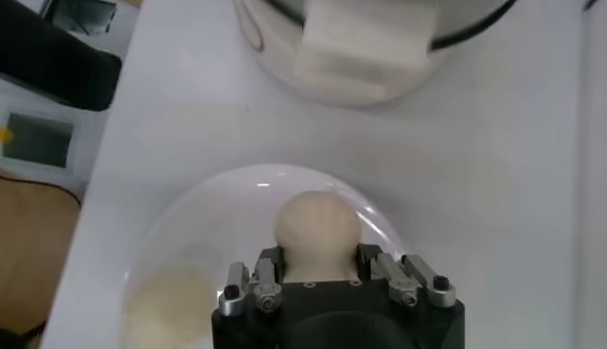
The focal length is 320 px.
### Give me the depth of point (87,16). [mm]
950

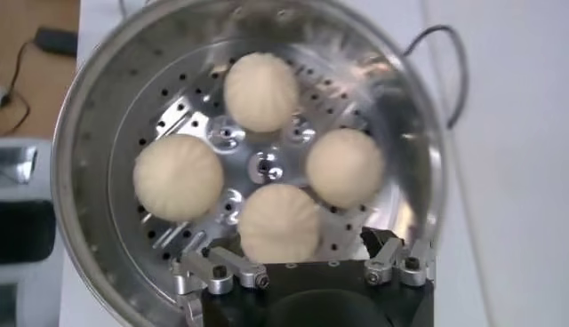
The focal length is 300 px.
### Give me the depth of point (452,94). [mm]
506

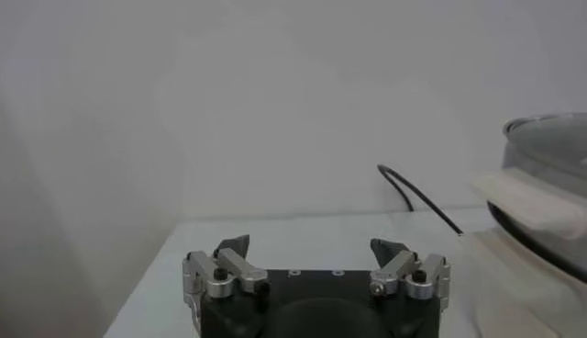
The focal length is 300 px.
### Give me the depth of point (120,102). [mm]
467

